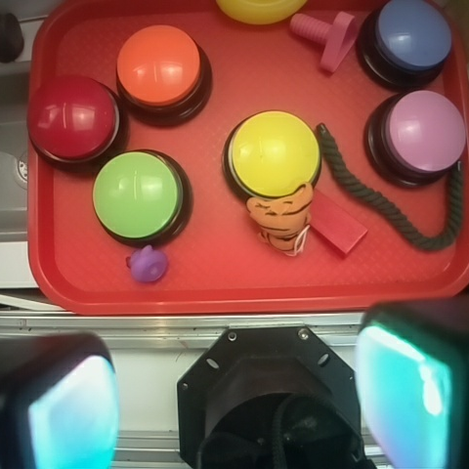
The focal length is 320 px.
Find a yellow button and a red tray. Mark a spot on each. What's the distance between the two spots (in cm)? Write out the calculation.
Yellow button: pixel (276, 152), depth ≈ 25.4 cm
Red tray: pixel (236, 288), depth ≈ 28.8 cm
Offset across the image ≈ 11.6 cm
Depth offset = 28.8 − 25.4 = 3.4 cm
Distance = √(offset across the image² + depth offset²) = √(11.6² + 3.4²) = 12.1 cm
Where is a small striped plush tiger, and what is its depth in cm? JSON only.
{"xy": [281, 217], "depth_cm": 23.9}
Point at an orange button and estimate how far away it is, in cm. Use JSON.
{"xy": [158, 66], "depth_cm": 25.5}
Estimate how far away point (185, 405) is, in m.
0.261
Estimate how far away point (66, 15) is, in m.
0.292
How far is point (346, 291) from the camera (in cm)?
28.3
